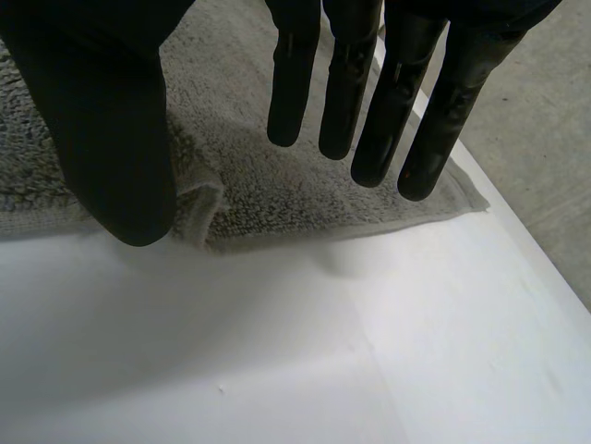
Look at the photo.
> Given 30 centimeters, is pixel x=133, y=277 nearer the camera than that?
Yep
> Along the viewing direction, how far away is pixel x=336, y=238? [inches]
Estimated at 7.5 inches.
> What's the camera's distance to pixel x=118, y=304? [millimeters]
Maybe 107 millimeters.
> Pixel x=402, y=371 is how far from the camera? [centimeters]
Pixel x=402, y=371 sits about 16.3 centimeters away.
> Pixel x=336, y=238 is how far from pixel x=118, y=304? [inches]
It's about 4.5 inches.
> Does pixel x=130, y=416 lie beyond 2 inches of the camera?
Yep
